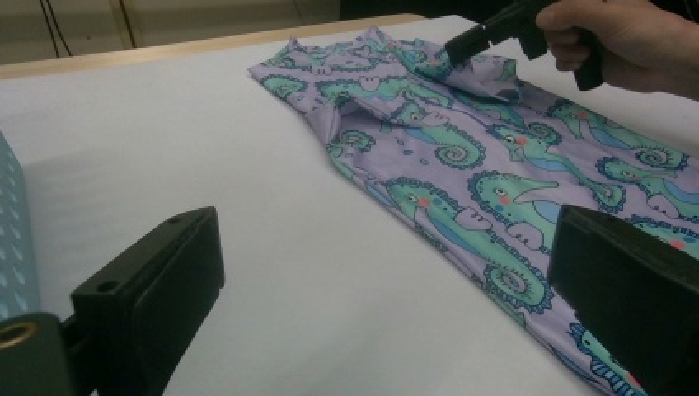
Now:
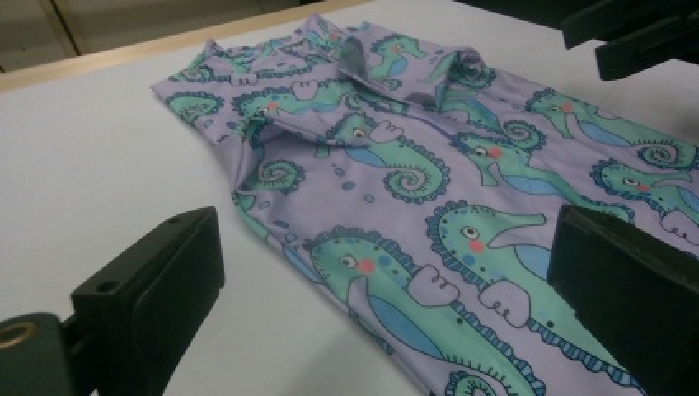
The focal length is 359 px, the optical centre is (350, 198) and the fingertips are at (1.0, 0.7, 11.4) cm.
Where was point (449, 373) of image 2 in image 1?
[486, 264]
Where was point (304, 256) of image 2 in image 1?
[381, 189]
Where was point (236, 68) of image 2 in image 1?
[313, 61]
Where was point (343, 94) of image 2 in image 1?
[401, 89]
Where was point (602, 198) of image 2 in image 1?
[603, 181]
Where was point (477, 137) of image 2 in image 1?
[507, 129]
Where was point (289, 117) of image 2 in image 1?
[363, 99]
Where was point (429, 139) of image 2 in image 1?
[470, 127]
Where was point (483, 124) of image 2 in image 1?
[512, 122]
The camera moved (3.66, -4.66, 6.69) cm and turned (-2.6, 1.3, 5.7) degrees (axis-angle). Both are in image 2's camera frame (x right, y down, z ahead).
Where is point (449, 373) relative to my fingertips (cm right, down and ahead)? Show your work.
In image 1: (486, 264)
Lens distortion: small
With the camera's turn undone = (486, 264) rotated by (2.6, -1.3, -5.7) degrees = (481, 234)
Shift in y = 234 − 373 = -139 px
Pixels from centre = 234 − 198 = 36 px
Depth = (focal length × move down − pixels from centre × move ahead) / shift = (359 × (-4.66) − 36 × 6.69) / (-139) = (-1672.94 − 240.84) / (-139) = -1913.78 / (-139) = 13.8 cm
Right of the camera = (x − centre x) × depth / focal length = (449 − 350) × 13.8 / 359 = 3.8 cm
Down from the camera = (y − centre y) × depth / focal length = (373 − 198) × 13.8 / 359 = 6.7 cm
Offset = (right, down, depth) − fingertips = (3.8, 6.7, 13.8) − (1.0, 0.7, 11.4) = (2.8, 6.0, 2.4) cm
Is that point where the fingertips would close? no
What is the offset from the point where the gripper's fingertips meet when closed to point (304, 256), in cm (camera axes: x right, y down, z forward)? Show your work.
In image 1: (381, 189)
Lens distortion: small
With the camera's turn undone = (381, 189) rotated by (2.6, -1.3, -5.7) degrees = (371, 170)
Shift in y = 170 − 256 = -86 px
Pixels from centre = 170 − 198 = -28 px
Depth = (focal length × move down − pixels from centre × move ahead) / shift = (359 × (-4.66) − (-28) × 6.69) / (-86) = (-1672.94 − (-187.32)) / (-86) = -1485.62 / (-86) = 17.3 cm
Right of the camera = (x − centre x) × depth / focal length = (304 − 350) × 17.3 / 359 = -2.2 cm
Down from the camera = (y − centre y) × depth / focal length = (256 − 198) × 17.3 / 359 = 2.8 cm
Offset = (right, down, depth) − fingertips = (-2.2, 2.8, 17.3) − (1.0, 0.7, 11.4) = (-3.2, 2.1, 5.9) cm
Is that point where the fingertips would close? no
